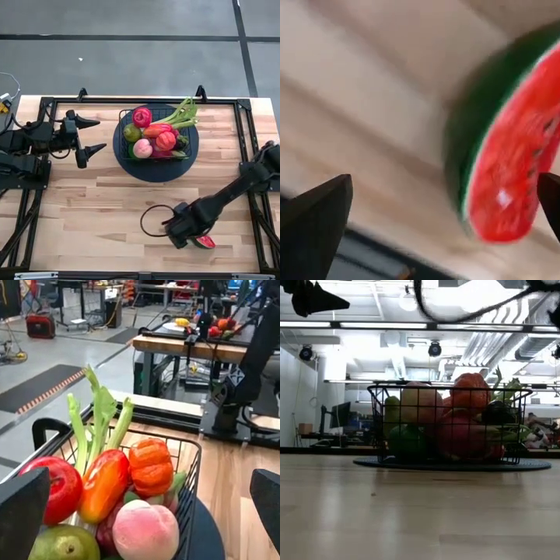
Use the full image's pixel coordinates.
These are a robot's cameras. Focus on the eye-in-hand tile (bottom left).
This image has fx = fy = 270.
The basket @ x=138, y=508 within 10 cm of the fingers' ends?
No
